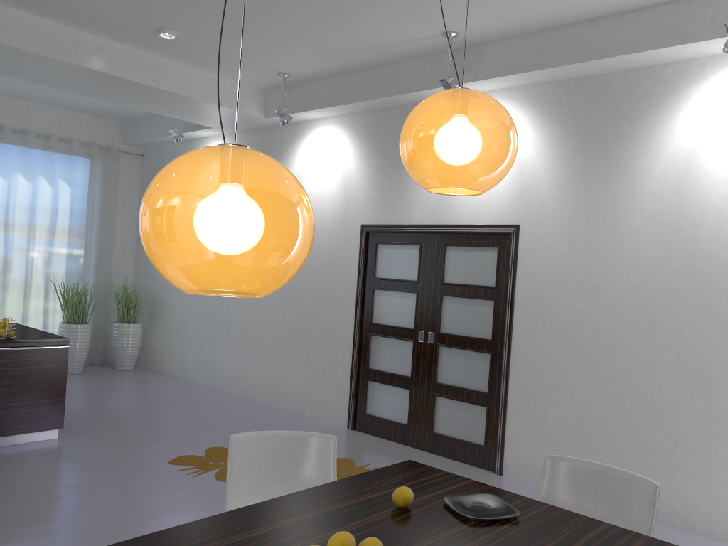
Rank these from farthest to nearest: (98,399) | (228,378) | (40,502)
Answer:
(228,378)
(98,399)
(40,502)

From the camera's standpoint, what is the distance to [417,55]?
548 cm

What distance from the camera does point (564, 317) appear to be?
486cm

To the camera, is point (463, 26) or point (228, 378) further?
point (228, 378)

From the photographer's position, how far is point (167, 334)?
342 inches

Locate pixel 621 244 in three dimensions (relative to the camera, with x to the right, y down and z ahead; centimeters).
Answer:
(187, -21, 460)

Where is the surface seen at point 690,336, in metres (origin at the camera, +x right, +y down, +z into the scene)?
(2.20, 0.43, 4.26)

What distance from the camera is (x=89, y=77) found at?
5791mm

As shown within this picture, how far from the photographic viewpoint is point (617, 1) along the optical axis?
4189 millimetres

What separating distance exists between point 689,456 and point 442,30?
3552mm

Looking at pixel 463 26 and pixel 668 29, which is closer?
pixel 668 29

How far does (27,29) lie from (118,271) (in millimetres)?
4638

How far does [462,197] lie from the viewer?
554 cm

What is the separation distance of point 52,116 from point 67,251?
1.82 m

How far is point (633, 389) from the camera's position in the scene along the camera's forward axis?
4.49m

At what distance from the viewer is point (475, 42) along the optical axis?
5.09 m

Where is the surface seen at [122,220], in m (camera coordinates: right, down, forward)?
(-3.55, -0.77, 9.26)

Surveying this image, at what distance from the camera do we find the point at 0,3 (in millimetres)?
4970

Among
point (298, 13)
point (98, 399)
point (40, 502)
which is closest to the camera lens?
point (40, 502)

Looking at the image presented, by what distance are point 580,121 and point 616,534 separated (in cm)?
353

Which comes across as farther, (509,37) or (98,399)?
(98,399)

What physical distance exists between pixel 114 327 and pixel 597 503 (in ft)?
24.1

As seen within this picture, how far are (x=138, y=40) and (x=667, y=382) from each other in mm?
5116
